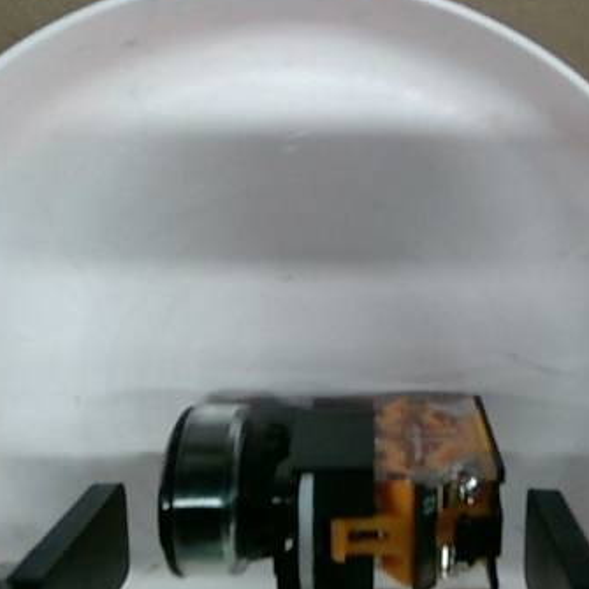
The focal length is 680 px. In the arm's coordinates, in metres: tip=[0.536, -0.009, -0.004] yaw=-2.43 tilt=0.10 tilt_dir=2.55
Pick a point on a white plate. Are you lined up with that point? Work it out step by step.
White plate: at (276, 180)
Where the gripper would land: (332, 505)
Offset right in the image ≈ -0.010 m
Offset up in the image ≈ 0.079 m
Image right, in the arm's axes = (cos(yaw), sin(yaw)) = (cos(-2.43), sin(-2.43)) = (-0.757, -0.653)
Image up, in the arm's axes = (-sin(yaw), cos(yaw)) = (0.653, -0.757)
Move = offset right · image right + offset up · image up = -0.010 · (-0.757, -0.653) + 0.079 · (0.653, -0.757) = (0.059, -0.053) m
Target = tip + move = (0.536, -0.009) + (0.059, -0.053) = (0.595, -0.062) m
Length of the move = √(0.059² + (-0.053)²) = 0.079 m
Lined up (within 0.02 m)? 0.079 ≥ 0.02, so no
